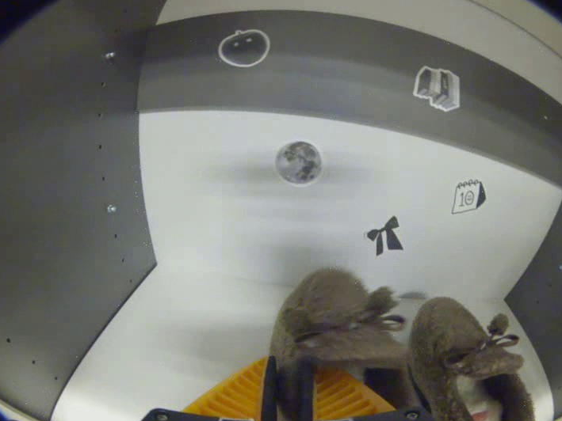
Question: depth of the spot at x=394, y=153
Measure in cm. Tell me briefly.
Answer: About 19.1 cm from the camera.

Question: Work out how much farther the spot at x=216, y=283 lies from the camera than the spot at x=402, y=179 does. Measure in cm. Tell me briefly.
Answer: It's 6.9 cm deeper.

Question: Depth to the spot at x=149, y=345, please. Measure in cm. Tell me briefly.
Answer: It's 17.9 cm away.

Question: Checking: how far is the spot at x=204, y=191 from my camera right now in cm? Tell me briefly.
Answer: It's roughly 22.6 cm from the lens.

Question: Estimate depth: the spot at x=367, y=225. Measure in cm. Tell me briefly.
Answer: Depth: 22.5 cm.

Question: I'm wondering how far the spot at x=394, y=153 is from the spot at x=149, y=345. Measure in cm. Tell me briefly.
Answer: Just about 29.1 cm.

